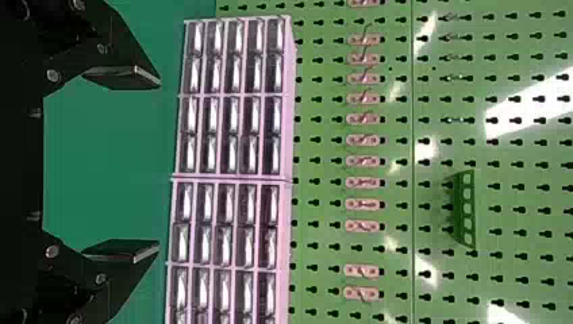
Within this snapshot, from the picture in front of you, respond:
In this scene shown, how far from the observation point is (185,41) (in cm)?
59.0

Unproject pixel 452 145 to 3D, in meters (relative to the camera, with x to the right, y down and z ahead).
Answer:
(0.370, -0.044, 0.654)

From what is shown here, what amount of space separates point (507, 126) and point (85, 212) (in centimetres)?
80.6

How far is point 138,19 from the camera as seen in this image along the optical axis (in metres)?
0.461

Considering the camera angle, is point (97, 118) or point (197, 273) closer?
point (97, 118)

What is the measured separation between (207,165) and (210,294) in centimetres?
24.2

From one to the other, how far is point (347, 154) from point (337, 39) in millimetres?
286

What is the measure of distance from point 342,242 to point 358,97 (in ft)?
1.111

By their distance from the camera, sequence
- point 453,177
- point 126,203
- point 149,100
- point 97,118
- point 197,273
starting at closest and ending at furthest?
point 97,118 < point 126,203 < point 149,100 < point 197,273 < point 453,177

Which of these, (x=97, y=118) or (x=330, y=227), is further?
(x=330, y=227)

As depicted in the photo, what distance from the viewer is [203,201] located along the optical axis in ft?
1.854

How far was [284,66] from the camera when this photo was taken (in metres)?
0.559

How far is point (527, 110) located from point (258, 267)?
672 millimetres

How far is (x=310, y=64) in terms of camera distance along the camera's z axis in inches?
28.11

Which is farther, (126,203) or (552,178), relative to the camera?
(552,178)

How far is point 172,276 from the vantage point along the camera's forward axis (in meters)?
0.553

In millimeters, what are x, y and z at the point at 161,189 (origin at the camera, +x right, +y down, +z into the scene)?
(-229, 45, 528)

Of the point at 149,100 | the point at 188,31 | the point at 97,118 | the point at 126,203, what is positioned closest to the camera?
the point at 97,118

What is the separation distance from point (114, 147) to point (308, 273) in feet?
1.555

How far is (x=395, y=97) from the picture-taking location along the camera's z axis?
26.76 inches

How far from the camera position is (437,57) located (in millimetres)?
677

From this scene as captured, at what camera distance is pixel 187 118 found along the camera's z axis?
0.575 meters

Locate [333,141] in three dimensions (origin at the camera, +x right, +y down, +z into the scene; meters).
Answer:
(0.108, -0.057, 0.701)
